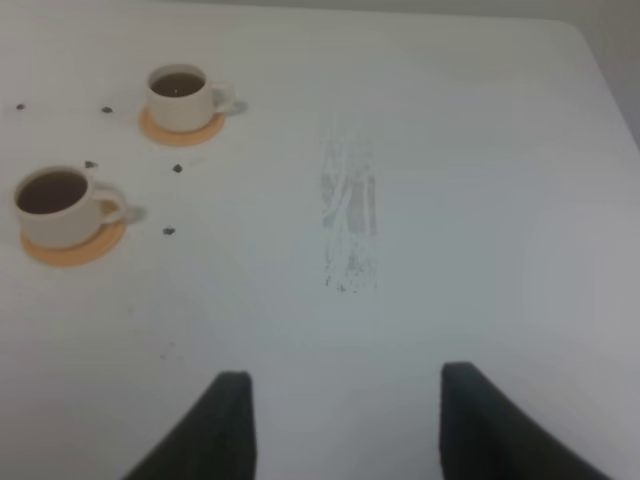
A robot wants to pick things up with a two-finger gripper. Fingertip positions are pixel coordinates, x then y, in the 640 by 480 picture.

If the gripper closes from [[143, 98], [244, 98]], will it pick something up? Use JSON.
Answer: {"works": true}

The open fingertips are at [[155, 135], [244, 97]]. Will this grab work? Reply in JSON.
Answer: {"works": true}

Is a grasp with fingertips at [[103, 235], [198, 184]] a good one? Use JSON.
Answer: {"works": false, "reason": "finger_hits_object"}

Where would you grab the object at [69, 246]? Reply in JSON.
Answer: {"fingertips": [[10, 239], [136, 199]]}

